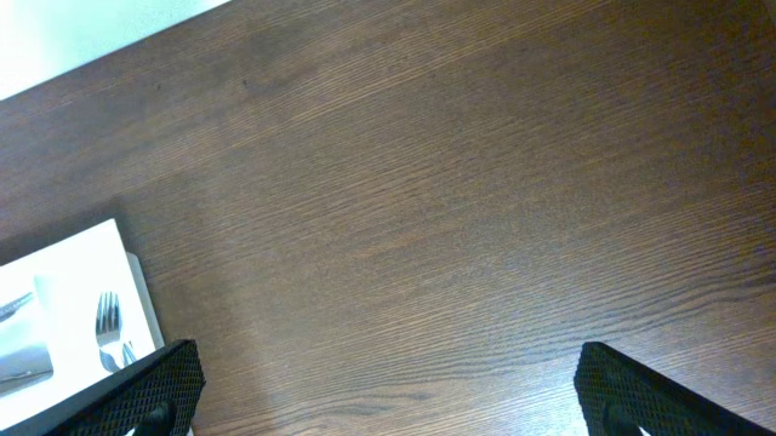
How far does the hand need to go straight ahead to be even with the forks located at <109, 327>? A rough figure will do.
about 211 millimeters

Identify whether the forks located at <109, 327> is left or right of the gripper in the image.
left

